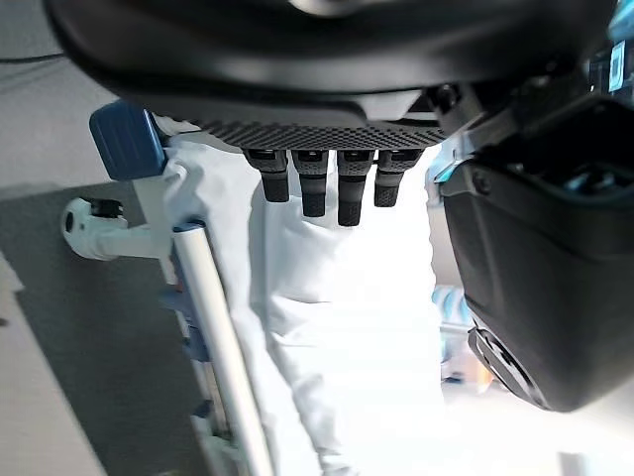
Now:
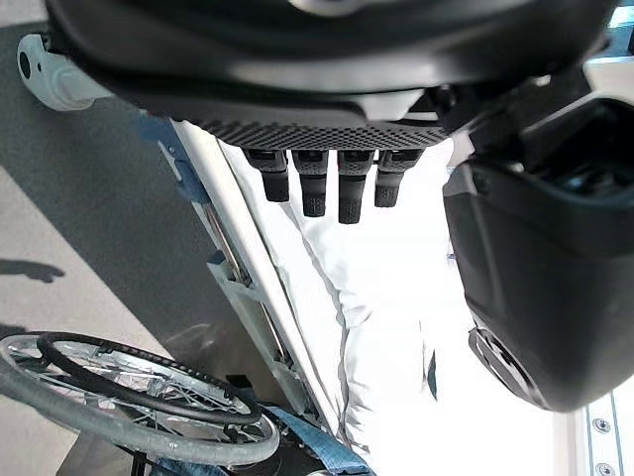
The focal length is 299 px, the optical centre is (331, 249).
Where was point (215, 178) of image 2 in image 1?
[221, 352]
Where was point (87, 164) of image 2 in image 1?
[97, 301]
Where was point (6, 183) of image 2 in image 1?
[17, 320]
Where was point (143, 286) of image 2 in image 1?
[117, 423]
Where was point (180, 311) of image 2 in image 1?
[149, 453]
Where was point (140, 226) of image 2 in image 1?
[129, 358]
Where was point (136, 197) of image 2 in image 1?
[133, 330]
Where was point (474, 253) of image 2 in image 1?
on the gripper
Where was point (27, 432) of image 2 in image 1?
out of view
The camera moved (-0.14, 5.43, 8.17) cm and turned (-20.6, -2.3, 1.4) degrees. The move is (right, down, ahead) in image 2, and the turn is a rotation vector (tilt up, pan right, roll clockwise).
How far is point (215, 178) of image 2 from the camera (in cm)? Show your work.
Same point in image 1: (221, 352)
Lens distortion: small
Without the rotation = (221, 352) rotated by (20.6, 2.3, -1.4) degrees = (241, 242)
Shift in y = 242 − 178 = 64 px
Pixels from centre = 242 − 249 = -7 px
Depth = (focal length × move down − pixels from centre × move ahead) ÷ shift = (299 × 5.43 − (-7) × 8.17) ÷ 64 = (1623.57 − (-57.19)) ÷ 64 = 1680.76 ÷ 64 = 26.3 cm
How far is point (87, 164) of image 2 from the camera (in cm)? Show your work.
Same point in image 1: (97, 301)
Lens distortion: small
Without the rotation = (97, 301) rotated by (20.6, 2.3, -1.4) degrees = (116, 198)
Shift in y = 198 − 164 = 34 px
Pixels from centre = 198 − 249 = -51 px
Depth = (focal length × move down − pixels from centre × move ahead) ÷ shift = (299 × 5.43 − (-51) × 8.17) ÷ 34 = (1623.57 − (-416.67)) ÷ 34 = 2040.24 ÷ 34 = 60.0 cm
